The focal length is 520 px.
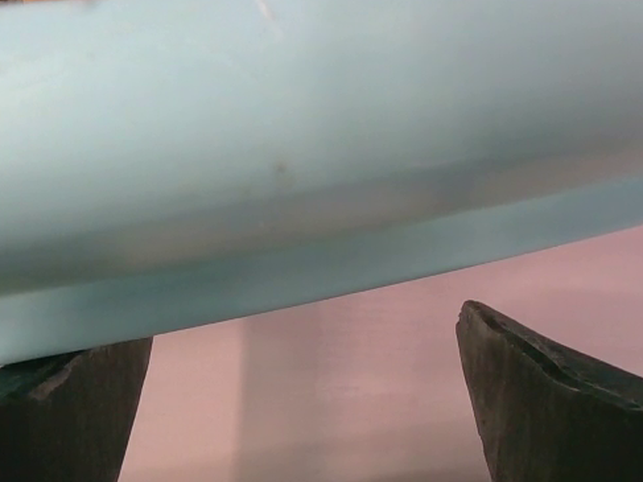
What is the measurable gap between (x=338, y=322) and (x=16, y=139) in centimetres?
15.6

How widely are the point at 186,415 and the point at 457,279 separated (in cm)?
12.3

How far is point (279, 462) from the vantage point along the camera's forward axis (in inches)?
8.11

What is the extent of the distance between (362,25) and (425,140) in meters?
0.019

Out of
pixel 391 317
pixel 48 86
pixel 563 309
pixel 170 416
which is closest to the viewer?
pixel 48 86

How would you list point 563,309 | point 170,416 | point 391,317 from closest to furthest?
point 170,416 < point 391,317 < point 563,309

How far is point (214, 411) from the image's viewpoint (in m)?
0.196

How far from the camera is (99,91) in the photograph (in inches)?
2.65

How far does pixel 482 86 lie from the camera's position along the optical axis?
0.263ft

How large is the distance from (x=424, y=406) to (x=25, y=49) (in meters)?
0.202

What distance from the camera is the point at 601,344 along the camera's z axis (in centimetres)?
24.8

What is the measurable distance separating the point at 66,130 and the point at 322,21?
3.8cm

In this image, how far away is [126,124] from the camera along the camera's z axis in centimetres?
6.9

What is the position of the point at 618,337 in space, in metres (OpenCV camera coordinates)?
(0.144, 0.047, 0.251)

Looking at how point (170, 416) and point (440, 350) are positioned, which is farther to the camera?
point (440, 350)

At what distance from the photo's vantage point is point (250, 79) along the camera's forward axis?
0.072 meters

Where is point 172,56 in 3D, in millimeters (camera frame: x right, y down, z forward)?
(-20, -25, 70)

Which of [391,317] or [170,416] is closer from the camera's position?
[170,416]

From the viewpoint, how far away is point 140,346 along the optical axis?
5.39 inches

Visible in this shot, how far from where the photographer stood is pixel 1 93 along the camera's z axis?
6.5 cm

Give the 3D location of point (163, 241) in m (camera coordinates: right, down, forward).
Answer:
(-0.025, 0.000, 0.079)

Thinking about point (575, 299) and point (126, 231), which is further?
point (575, 299)
